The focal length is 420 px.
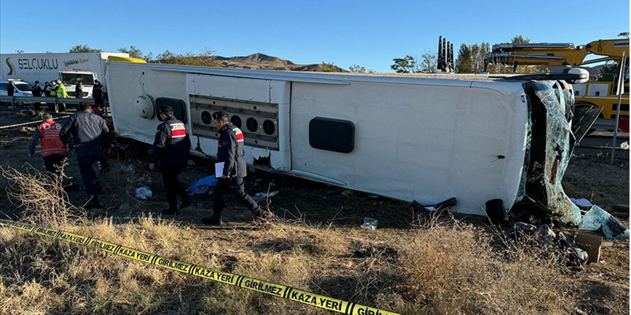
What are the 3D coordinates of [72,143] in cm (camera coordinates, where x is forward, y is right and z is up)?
(673, -386, 22)

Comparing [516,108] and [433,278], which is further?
[516,108]

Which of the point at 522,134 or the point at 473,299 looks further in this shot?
the point at 522,134

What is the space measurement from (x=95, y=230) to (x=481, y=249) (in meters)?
3.99

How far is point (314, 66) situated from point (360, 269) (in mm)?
19229

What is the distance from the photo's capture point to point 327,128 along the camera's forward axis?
21.5 feet

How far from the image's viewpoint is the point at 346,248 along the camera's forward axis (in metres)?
4.86

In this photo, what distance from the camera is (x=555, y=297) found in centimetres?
343

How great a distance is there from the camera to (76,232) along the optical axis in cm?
470

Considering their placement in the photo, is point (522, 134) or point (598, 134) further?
point (598, 134)

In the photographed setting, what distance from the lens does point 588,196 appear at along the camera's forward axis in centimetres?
712

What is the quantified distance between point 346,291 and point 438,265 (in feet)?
2.84

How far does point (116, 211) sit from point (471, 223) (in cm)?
503

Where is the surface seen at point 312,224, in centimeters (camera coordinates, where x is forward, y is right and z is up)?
(581, -4, -92)

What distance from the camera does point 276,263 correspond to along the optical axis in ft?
13.7

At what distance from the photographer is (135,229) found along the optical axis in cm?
495

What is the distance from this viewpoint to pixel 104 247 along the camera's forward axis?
4.22 m

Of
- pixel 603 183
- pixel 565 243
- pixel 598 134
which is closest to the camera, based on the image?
pixel 565 243

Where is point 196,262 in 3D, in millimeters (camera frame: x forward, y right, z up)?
(4176, -1174, -1038)

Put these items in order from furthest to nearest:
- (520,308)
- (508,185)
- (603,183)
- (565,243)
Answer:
(603,183) > (508,185) > (565,243) > (520,308)

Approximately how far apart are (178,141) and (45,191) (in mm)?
1700

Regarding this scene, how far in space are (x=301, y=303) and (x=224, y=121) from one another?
114 inches

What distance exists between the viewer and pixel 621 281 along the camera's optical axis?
4.12 metres
